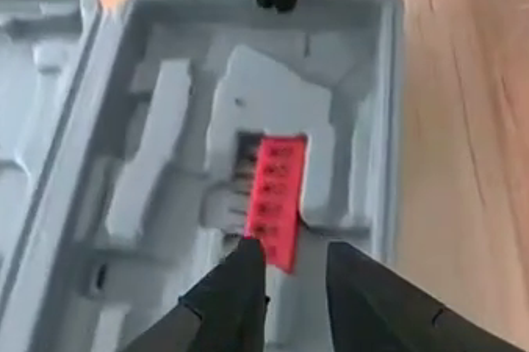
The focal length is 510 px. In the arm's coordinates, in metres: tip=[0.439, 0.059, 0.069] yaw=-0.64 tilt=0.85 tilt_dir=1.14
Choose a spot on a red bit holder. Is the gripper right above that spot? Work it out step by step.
Red bit holder: at (274, 199)
Spot straight below the gripper: (328, 317)
Gap right in the picture ≈ -0.016 m
Gap up in the picture ≈ 0.039 m
Picture right, in the arm's axes = (cos(yaw), sin(yaw)) = (cos(-0.64), sin(-0.64)) = (0.802, -0.597)
Picture up, in the arm's axes = (-sin(yaw), cos(yaw)) = (0.597, 0.802)
Move = gap right × picture right + gap up × picture up = -0.016 × (0.802, -0.597) + 0.039 × (0.597, 0.802) = (0.010, 0.041) m
Goal = tip + move = (0.439, 0.059) + (0.010, 0.041) = (0.449, 0.100) m
Length of the move = √(0.010² + 0.041²) = 0.042 m
Lined up (within 0.02 m)? 0.042 ≥ 0.02, so no
